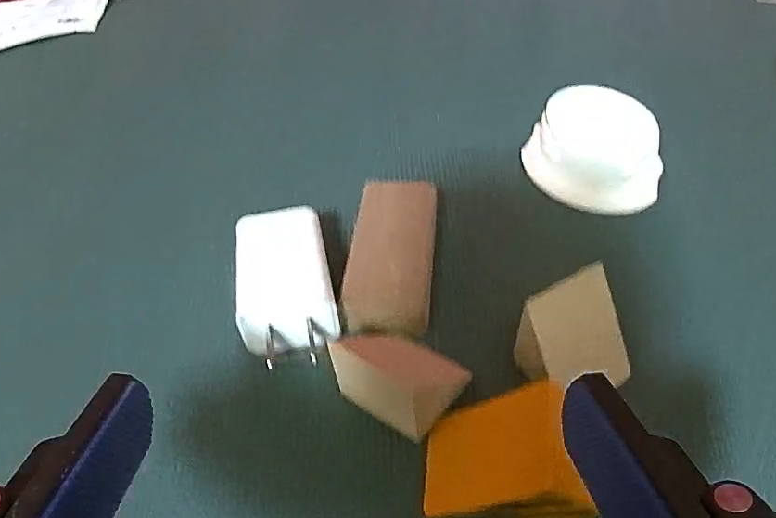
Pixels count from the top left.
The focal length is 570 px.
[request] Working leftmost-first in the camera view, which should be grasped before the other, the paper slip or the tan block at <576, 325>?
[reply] The paper slip
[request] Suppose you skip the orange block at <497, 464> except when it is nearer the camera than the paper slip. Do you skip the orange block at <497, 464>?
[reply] No
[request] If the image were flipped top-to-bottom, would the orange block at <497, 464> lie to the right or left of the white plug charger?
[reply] Right
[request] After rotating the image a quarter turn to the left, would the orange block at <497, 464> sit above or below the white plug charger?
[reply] Above
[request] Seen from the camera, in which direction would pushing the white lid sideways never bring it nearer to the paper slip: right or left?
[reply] Right
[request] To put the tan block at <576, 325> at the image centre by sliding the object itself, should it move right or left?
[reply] Left
